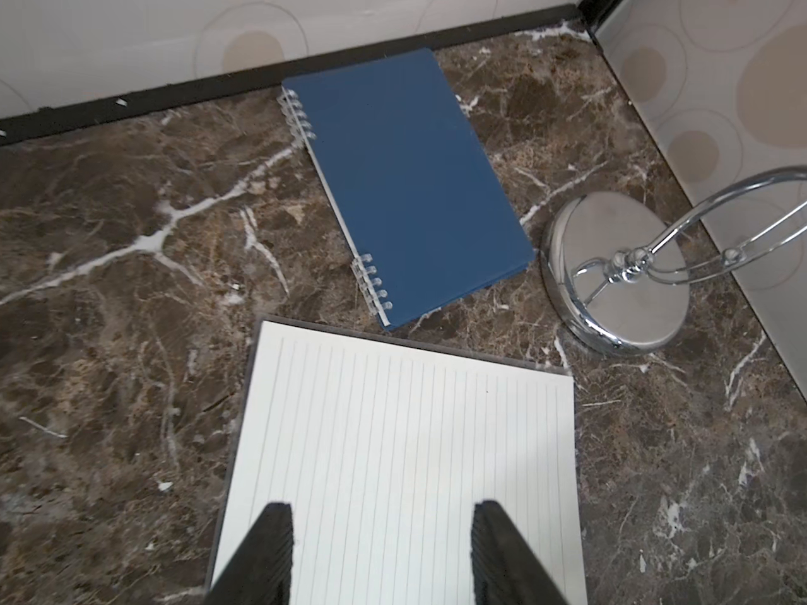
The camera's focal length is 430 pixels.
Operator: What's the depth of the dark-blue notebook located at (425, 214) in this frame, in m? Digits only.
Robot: 0.354
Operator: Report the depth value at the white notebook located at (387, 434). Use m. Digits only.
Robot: 0.304
